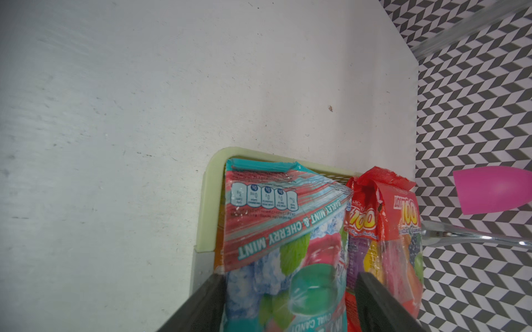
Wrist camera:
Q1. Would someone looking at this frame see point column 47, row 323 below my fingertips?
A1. Yes.

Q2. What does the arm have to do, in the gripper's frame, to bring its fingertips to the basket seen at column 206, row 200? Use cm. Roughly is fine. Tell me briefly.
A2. 5 cm left, 2 cm up and 3 cm forward, relative to the hand.

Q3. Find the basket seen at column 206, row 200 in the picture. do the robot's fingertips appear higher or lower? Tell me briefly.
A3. The robot's fingertips are lower in the picture.

